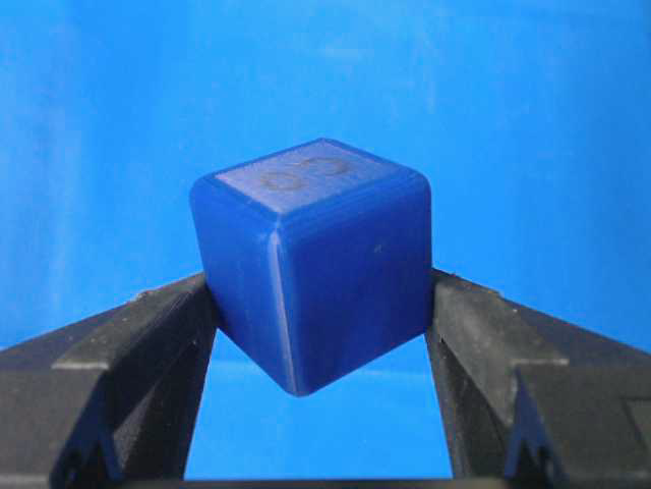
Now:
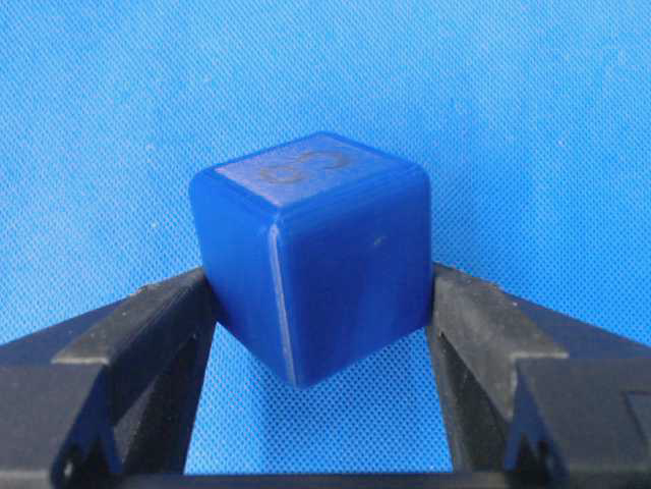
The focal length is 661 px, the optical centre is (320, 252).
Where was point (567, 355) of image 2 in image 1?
on the gripper
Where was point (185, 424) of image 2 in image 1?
on the gripper
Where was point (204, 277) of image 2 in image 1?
on the gripper
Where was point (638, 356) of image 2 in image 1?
on the gripper
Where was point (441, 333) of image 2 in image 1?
on the gripper
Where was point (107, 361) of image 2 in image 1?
on the gripper
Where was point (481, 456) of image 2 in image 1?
on the gripper
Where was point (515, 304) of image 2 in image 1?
on the gripper
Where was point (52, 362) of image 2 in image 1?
on the gripper
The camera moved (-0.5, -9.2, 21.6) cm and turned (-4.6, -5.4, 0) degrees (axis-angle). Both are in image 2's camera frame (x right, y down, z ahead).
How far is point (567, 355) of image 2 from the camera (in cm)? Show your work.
Match in image 1: it moves with the camera, so can't triangulate
Depth ≈ 9.2 cm
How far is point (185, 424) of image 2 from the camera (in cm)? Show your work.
Match in image 1: it moves with the camera, so can't triangulate
Depth ≈ 13.1 cm
